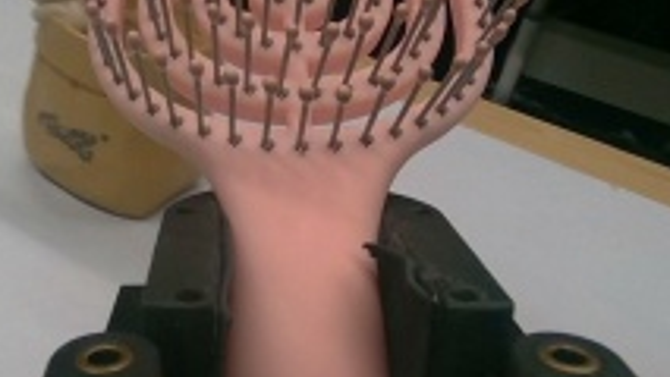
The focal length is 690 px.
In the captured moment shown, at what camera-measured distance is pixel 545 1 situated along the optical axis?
1611 millimetres

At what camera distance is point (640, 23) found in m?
1.614

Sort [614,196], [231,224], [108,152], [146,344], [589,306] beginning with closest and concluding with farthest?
[146,344] → [231,224] → [108,152] → [589,306] → [614,196]

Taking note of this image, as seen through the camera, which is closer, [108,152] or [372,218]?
[372,218]

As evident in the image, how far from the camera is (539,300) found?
1.000 feet

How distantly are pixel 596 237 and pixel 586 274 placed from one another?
0.114 feet

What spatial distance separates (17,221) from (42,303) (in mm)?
49

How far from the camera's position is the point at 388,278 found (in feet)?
0.298

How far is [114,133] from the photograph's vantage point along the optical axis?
26.0cm

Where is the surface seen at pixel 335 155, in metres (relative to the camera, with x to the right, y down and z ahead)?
(0.000, -0.005, 0.100)

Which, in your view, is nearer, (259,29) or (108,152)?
(259,29)

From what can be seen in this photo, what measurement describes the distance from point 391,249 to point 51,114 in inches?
8.58

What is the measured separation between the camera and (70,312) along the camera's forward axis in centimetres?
23.5

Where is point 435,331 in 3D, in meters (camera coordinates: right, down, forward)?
(0.011, 0.016, 0.077)

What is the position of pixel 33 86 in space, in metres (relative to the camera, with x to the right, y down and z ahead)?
(-0.125, -0.043, 0.271)

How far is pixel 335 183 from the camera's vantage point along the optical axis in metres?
0.098

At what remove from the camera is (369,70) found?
10.4 cm

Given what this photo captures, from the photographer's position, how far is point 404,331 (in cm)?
8.5

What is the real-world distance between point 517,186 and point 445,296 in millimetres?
317

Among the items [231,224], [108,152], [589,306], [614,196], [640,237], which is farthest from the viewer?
[614,196]

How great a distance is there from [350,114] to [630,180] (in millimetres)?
397

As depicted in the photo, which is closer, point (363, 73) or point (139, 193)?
point (363, 73)
